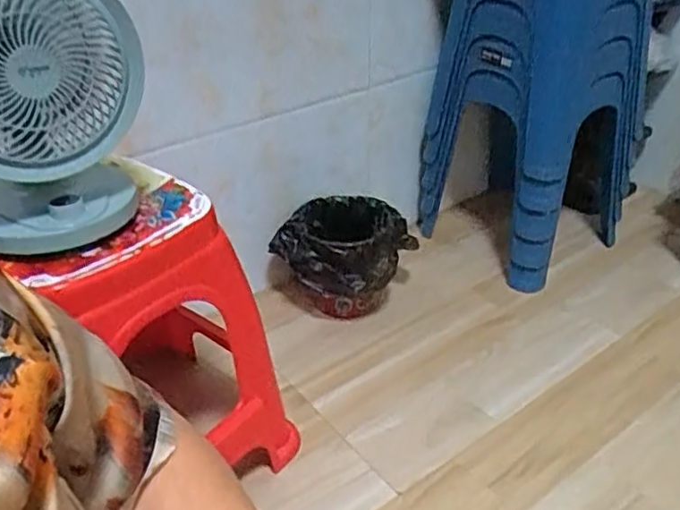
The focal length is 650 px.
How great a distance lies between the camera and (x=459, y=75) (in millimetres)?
1287

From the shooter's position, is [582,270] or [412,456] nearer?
[412,456]

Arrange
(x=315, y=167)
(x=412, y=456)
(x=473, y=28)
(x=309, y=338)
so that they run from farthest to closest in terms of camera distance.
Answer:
(x=315, y=167)
(x=309, y=338)
(x=473, y=28)
(x=412, y=456)

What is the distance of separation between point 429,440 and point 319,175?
0.67 m

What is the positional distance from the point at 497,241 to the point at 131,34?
92.7cm

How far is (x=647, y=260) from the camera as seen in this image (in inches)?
54.02

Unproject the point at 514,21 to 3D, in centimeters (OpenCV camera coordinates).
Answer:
(27.7, -37.0, 103.1)

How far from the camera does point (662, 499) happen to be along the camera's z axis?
96.3cm

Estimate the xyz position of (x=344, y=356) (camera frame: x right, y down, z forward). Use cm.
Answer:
(1.0, 19.4, 123.9)

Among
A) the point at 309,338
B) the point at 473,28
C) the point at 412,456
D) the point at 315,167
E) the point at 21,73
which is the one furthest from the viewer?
the point at 315,167

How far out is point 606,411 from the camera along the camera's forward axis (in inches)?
43.32

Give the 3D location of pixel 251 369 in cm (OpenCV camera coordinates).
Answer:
(-12.7, 16.6, 93.7)

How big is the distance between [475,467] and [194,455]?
0.71 meters

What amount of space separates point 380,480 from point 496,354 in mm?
351

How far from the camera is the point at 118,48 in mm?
686

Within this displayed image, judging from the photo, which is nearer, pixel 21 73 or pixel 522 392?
pixel 21 73

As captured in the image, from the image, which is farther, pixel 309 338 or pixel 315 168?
pixel 315 168

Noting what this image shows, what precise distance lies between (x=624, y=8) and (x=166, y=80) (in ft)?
2.48

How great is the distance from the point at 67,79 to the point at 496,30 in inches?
27.80

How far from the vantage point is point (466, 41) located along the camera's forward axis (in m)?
1.19

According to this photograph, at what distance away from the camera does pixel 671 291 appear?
4.227 feet

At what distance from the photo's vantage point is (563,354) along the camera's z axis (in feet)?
3.92

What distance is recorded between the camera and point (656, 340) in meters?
1.19
